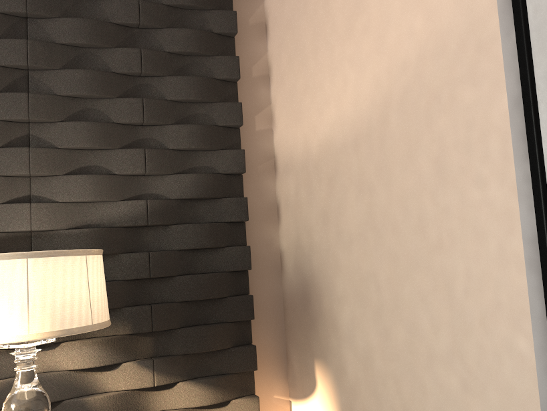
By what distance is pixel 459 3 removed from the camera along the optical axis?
1332 millimetres

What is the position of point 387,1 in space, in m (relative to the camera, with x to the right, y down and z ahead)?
(0.32, -0.58, 1.64)

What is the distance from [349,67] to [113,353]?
1324 millimetres

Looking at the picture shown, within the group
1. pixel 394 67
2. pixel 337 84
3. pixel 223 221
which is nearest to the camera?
pixel 394 67

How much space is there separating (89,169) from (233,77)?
0.69 metres

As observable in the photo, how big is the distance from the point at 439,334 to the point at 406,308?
16cm

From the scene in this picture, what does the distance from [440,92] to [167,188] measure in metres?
1.27

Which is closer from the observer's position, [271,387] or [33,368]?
[33,368]

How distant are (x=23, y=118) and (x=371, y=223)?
51.5 inches

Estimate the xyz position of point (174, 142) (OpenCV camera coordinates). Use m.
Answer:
(-0.39, -0.25, 2.37)

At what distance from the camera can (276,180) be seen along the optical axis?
2.57 meters

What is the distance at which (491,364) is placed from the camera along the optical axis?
128 centimetres

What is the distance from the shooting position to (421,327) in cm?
153

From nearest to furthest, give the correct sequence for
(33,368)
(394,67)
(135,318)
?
(394,67)
(33,368)
(135,318)

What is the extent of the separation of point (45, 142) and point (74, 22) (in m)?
0.47

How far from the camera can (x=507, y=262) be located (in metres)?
1.21

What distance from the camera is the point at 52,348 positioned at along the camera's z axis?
85.4 inches

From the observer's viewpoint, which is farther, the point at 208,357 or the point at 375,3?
the point at 208,357

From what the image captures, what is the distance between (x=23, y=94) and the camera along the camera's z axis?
219 centimetres

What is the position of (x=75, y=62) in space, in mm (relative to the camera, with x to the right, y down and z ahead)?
(-749, -543, 2296)

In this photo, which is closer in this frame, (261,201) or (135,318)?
(135,318)

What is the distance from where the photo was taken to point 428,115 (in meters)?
1.47

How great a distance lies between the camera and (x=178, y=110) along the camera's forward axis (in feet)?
7.90
